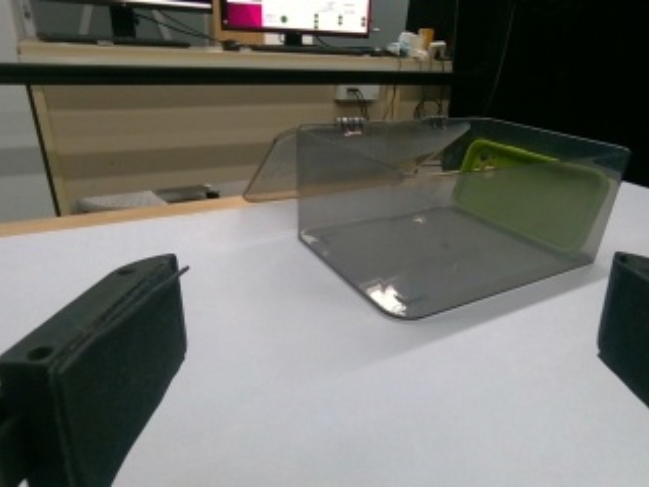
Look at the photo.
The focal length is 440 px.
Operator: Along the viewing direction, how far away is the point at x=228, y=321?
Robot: 27.7 centimetres
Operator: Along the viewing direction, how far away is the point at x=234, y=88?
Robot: 140.4 centimetres
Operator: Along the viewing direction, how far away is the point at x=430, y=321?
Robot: 28.3 centimetres
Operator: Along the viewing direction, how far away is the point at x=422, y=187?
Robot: 24.6 centimetres
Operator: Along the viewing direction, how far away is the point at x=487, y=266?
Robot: 29.6 centimetres
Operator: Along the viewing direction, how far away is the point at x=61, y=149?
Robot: 126.4 centimetres
